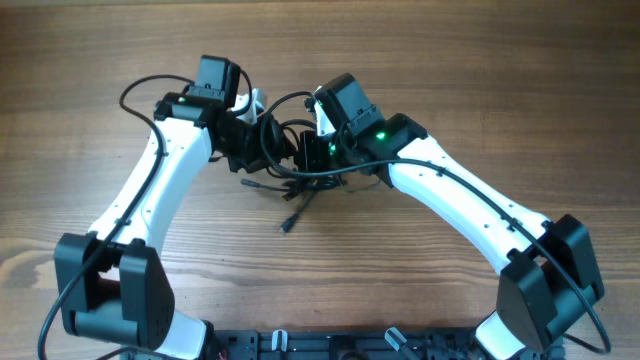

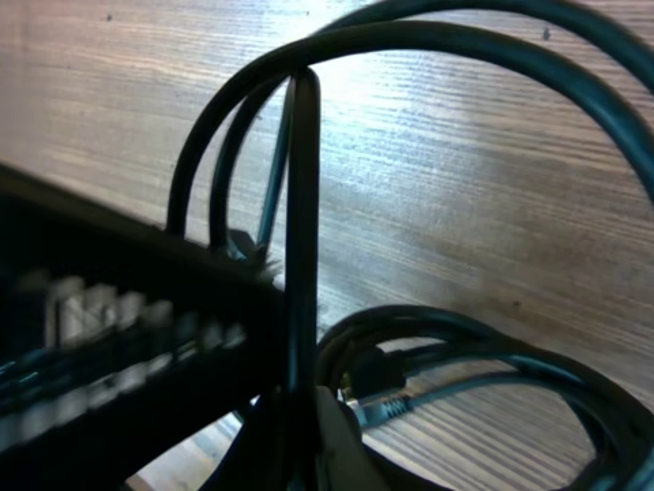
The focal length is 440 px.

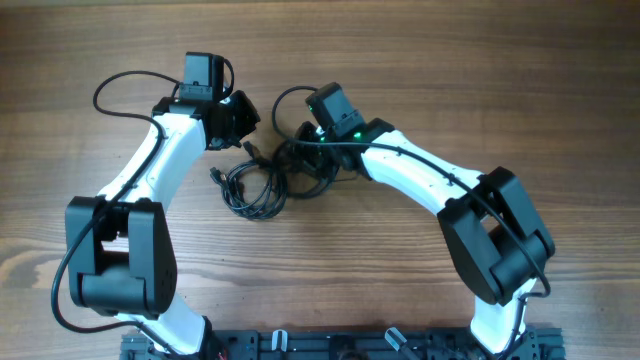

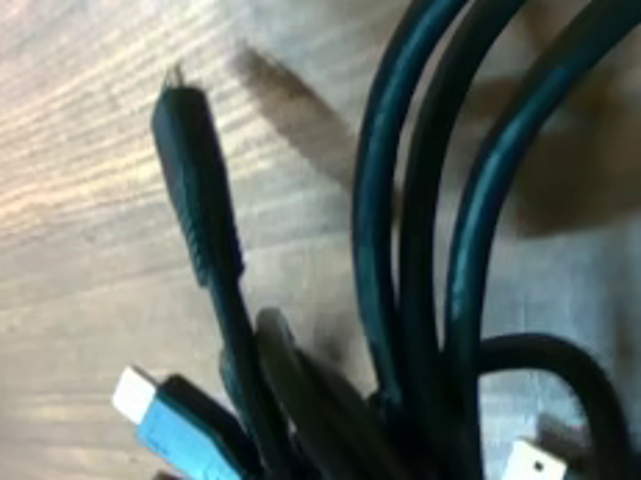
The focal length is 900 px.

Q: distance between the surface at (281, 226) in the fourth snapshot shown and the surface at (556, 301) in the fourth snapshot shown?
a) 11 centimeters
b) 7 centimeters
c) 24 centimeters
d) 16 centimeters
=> b
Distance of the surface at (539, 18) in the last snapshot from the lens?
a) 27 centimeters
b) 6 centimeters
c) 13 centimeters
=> c
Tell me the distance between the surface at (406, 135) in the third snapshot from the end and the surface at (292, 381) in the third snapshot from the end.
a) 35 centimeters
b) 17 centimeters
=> b
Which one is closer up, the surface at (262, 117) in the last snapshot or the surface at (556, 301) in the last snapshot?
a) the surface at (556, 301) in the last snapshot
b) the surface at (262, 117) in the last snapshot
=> a
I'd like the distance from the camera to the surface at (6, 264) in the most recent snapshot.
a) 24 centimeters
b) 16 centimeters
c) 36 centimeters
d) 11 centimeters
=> c
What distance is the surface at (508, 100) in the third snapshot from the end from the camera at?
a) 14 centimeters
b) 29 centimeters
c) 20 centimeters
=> c
